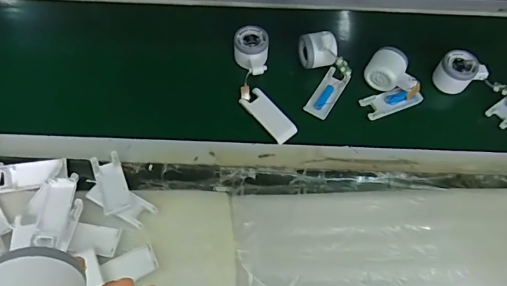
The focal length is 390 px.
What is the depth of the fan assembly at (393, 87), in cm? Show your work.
Endpoints: (379, 49), (401, 110)
Physical size ≈ 10.9 cm
Size in pixels = √((401 - 379)² + (110 - 49)²) = 65 px
Depth = focal length · physical size / size in pixels = 390 · 10.9 / 65 = 65.4 cm
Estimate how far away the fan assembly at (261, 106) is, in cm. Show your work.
Endpoints: (242, 26), (278, 144)
Physical size ≈ 20.6 cm
Size in pixels = √((278 - 242)² + (144 - 26)²) = 123 px
Depth = focal length · physical size / size in pixels = 390 · 20.6 / 123 = 65.3 cm
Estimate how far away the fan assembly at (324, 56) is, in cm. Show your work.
Endpoints: (316, 32), (324, 119)
Physical size ≈ 14.7 cm
Size in pixels = √((324 - 316)² + (119 - 32)²) = 87 px
Depth = focal length · physical size / size in pixels = 390 · 14.7 / 87 = 65.9 cm
